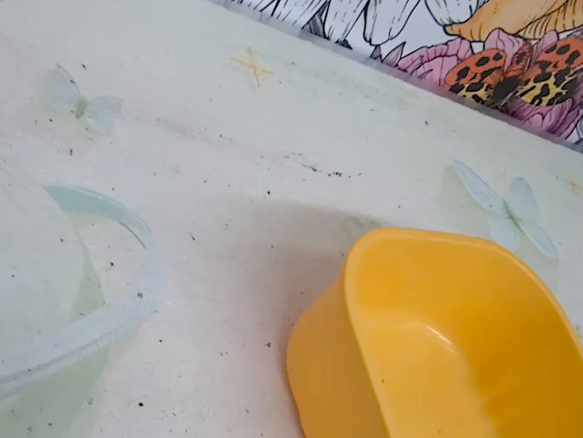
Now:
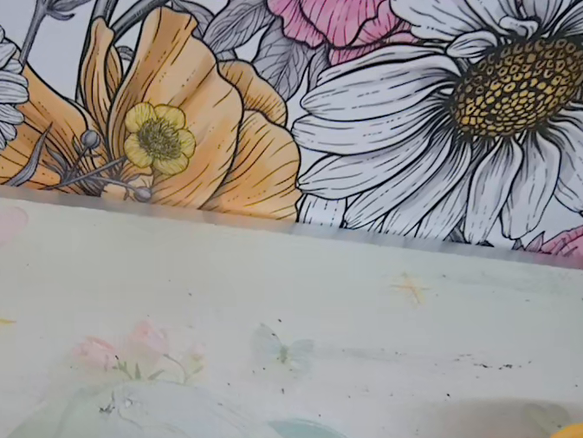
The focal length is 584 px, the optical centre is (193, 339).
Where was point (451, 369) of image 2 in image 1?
[279, 166]
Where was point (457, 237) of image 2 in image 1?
[317, 28]
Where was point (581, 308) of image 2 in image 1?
[422, 131]
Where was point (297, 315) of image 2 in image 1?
[108, 65]
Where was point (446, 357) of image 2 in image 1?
[276, 153]
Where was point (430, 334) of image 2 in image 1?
[263, 123]
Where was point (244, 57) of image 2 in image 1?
out of view
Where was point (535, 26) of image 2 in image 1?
out of view
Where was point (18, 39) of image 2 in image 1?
out of view
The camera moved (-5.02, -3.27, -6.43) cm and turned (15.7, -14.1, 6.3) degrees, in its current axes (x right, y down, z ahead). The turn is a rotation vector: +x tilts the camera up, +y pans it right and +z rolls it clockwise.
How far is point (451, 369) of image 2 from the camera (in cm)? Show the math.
In image 1: (279, 166)
Lens distortion: small, but non-square pixels can throw off triangulation
Depth ≈ 43.5 cm
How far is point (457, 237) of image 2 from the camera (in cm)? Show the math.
In image 1: (317, 28)
Lens distortion: small, but non-square pixels can throw off triangulation
Depth ≈ 57.7 cm
